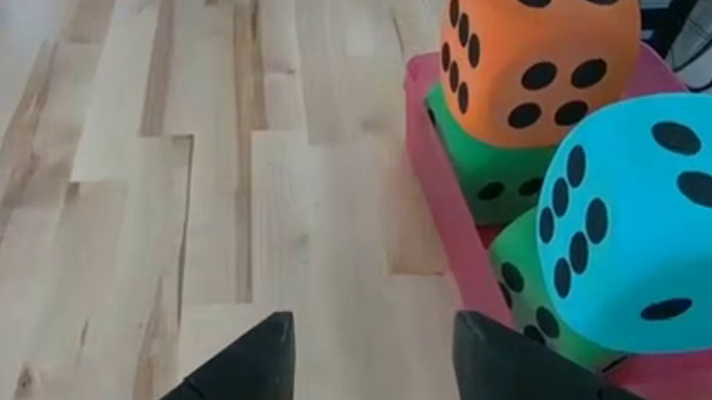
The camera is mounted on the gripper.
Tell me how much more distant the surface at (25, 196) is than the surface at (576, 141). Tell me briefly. About 149 millimeters.
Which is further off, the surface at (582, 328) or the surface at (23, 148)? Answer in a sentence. The surface at (23, 148) is the more distant one.
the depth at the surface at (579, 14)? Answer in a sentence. The surface at (579, 14) sits about 268 millimeters away.
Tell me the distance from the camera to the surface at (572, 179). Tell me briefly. Roughly 233 millimeters.
